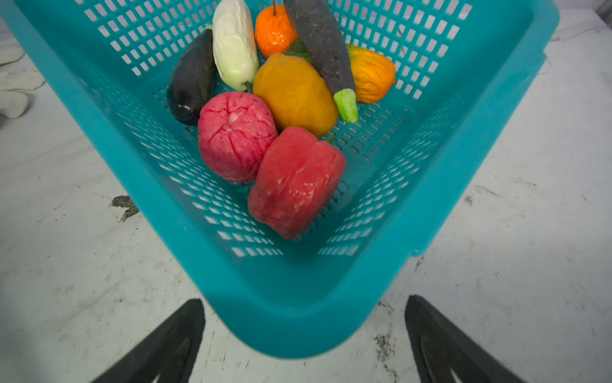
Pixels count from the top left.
If I crop a thin strip at a time from the right side, which of the red pepper seen at (x=295, y=182) or the dark eggplant seen at (x=190, y=79) stays in the picture longer? the dark eggplant
If the two objects were actually the same size, which would look smaller in the image, the red pepper seen at (x=295, y=182) or the dark eggplant seen at (x=190, y=79)? the dark eggplant
If a scanner swept across the photo starting from its right edge, which would it reach first, the dark eggplant seen at (x=190, y=79) or the red pepper seen at (x=295, y=182)? the red pepper
If you ran a tape measure from the lens to each object, which of the red pepper seen at (x=295, y=182) or the dark eggplant seen at (x=190, y=79) would give the smaller reading? the red pepper
After turning the picture upside down, would the red pepper seen at (x=295, y=182) end up nearer the top edge than the yellow-orange pepper seen at (x=295, y=93)? yes
